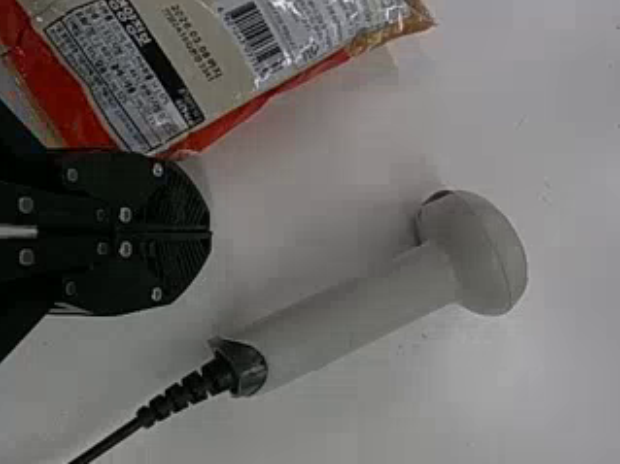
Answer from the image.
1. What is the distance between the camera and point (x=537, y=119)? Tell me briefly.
The camera is 32.0 centimeters from point (x=537, y=119).
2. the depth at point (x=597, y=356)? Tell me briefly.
Close to 30.2 centimeters.
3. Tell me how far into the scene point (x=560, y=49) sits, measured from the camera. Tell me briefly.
Depth: 34.6 centimeters.
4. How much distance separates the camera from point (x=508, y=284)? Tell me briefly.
Roughly 17.4 centimeters from the viewpoint.
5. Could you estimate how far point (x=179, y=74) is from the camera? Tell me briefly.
18.7 centimeters from the camera.
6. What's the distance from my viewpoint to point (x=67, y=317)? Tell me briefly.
Roughly 18.4 centimeters.
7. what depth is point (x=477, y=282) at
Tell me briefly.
Point (x=477, y=282) sits about 17.9 centimeters away.
